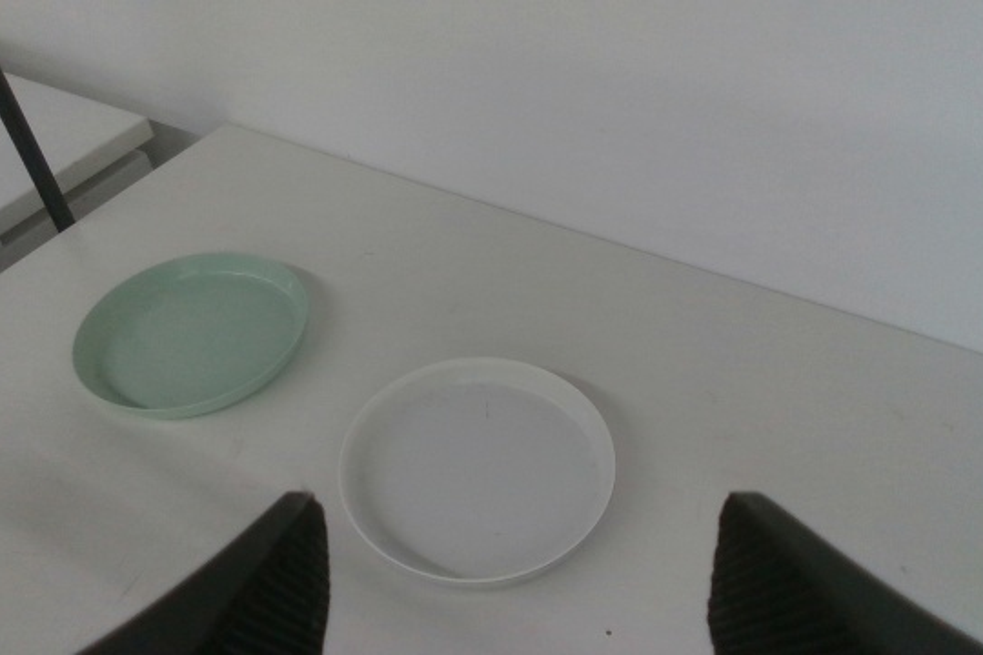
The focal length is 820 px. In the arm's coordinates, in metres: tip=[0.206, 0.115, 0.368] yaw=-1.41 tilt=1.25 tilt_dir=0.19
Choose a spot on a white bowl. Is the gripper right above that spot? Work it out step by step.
White bowl: at (479, 466)
Going straight down, the gripper lands: below the image
Offset right in the image ≈ -0.033 m
Offset up in the image ≈ 0.307 m
Image right, in the arm's axes = (cos(yaw), sin(yaw)) = (cos(-1.41), sin(-1.41)) = (0.160, -0.987)
Image up, in the arm's axes = (-sin(yaw), cos(yaw)) = (0.987, 0.160)
Move = offset right × image right + offset up × image up = -0.033 × (0.160, -0.987) + 0.307 × (0.987, 0.160) = (0.298, 0.082) m
Goal = tip + move = (0.206, 0.115) + (0.298, 0.082) = (0.504, 0.197) m
Distance to move = √(0.298² + 0.082²) = 0.309 m
Lined up (within 0.02 m)? 0.309 ≥ 0.02, so no
